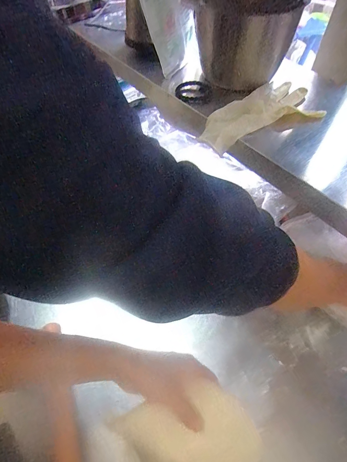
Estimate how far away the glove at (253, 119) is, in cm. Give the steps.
Endpoints: (199, 136), (305, 98)
Physical size ≈ 19.4 cm
Apparent size = √((305 − 199)² + (136 − 98)²) = 113 px
Focal length ≈ 310 px
Distance from the camera = focal length × physical size ÷ apparent size = 310 × 19.4 ÷ 113 = 53.2 cm
